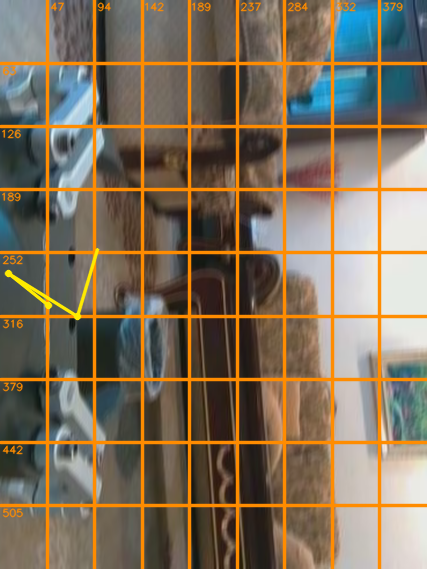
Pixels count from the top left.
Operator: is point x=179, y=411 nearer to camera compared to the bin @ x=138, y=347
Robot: No.
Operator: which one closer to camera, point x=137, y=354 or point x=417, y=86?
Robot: Comparing point x=137, y=354 with point x=417, y=86, the nearer to the camera is point x=137, y=354.
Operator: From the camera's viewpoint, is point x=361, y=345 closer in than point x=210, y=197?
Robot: No.
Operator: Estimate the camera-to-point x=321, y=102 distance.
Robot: From the lens, point x=321, y=102 is about 3.57 m away.
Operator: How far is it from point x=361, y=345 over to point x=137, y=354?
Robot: The vector from point x=361, y=345 to point x=137, y=354 has a length of 3.03 m.
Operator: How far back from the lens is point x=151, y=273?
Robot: Measured from the camera, point x=151, y=273 is 2.32 m away.
